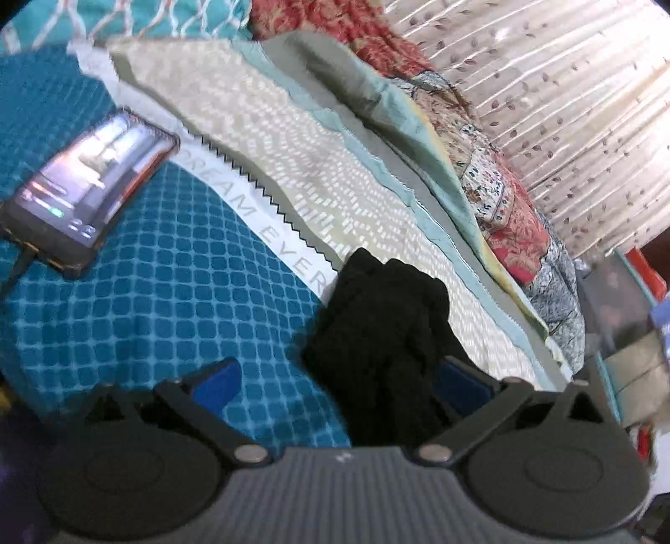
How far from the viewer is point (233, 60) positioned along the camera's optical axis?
373mm

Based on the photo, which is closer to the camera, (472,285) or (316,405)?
(316,405)

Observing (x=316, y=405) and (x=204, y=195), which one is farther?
(x=204, y=195)

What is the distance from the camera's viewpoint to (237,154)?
0.245 m

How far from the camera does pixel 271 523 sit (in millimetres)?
41

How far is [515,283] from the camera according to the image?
2.517 ft

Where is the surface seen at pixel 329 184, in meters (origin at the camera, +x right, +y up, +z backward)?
(-0.015, 0.113, -0.331)

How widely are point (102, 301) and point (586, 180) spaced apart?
1731mm

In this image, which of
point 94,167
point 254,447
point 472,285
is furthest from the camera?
point 472,285

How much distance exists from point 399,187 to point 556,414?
1.681ft

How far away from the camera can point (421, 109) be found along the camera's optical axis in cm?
66.4

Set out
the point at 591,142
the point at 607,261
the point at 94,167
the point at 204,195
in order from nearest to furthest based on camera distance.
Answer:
the point at 94,167 → the point at 204,195 → the point at 591,142 → the point at 607,261

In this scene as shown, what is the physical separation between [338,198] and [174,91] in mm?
218

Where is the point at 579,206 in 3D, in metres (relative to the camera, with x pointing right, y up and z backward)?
(1.207, 0.411, -1.213)

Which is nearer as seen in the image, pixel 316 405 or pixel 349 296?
pixel 316 405

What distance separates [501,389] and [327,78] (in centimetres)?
68.5

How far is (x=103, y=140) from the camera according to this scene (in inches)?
6.05

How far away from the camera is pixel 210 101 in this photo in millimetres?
272

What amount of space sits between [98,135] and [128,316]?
0.145 meters

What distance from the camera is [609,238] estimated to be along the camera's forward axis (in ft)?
4.050

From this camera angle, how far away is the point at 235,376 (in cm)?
11.9

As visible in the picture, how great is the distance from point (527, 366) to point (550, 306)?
18.20 inches

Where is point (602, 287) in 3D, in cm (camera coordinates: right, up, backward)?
(131.9, -0.3, -117.9)
